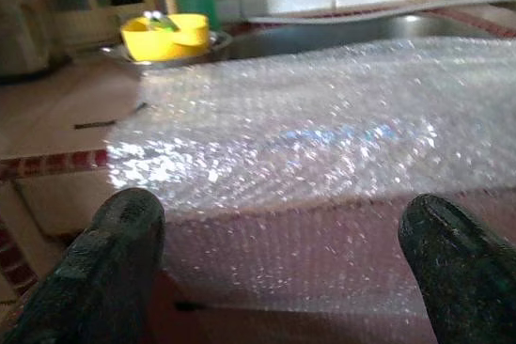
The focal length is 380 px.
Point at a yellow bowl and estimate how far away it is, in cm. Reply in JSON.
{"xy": [159, 44], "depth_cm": 43.3}
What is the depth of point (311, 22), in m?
0.70
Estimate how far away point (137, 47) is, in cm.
44.3
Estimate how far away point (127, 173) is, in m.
0.30
